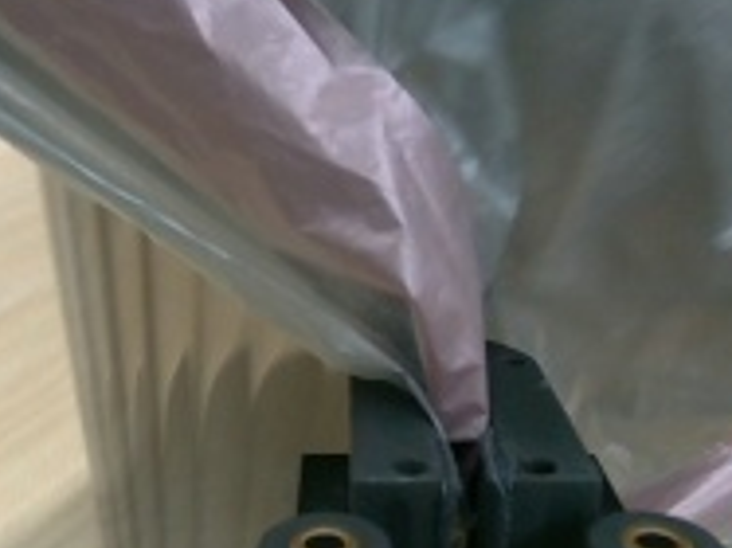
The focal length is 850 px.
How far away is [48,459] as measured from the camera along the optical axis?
0.32 m

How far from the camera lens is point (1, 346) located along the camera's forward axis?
355mm

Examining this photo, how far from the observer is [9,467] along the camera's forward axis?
31.1cm

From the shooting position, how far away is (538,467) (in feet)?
0.27

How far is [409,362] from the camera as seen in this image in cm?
9.5

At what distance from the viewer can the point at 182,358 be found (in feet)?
0.57

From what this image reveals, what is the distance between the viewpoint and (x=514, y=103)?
0.397 feet

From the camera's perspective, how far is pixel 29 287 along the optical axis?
385mm

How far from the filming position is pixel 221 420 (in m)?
0.17
